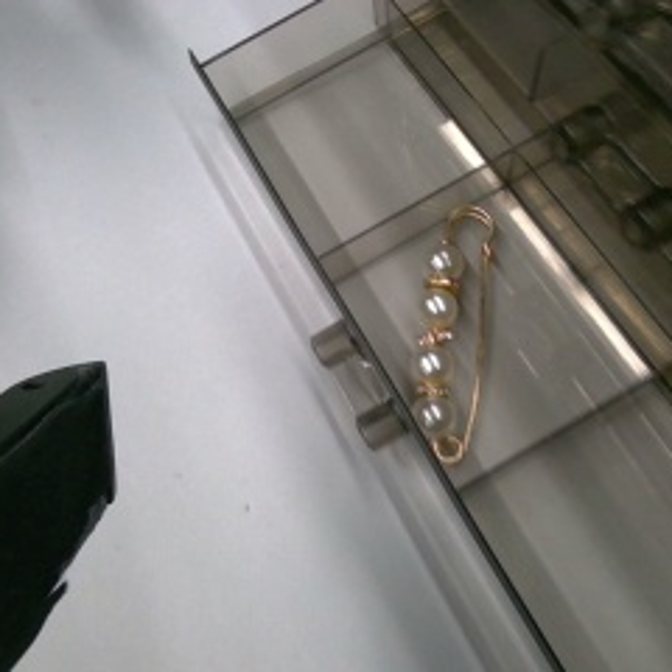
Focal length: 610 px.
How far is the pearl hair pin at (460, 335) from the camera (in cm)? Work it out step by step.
Actual span ≈ 1.7 cm
Edge pixels: (427, 332), (485, 339)
Apparent span = √((485 − 427)² + (339 − 332)²) = 58 px
Depth = focal length × actual span ÷ apparent span = 610 × 1.7 ÷ 58 = 17.9 cm
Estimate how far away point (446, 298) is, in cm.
17.7
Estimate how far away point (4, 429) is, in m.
0.07
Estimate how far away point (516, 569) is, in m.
0.15
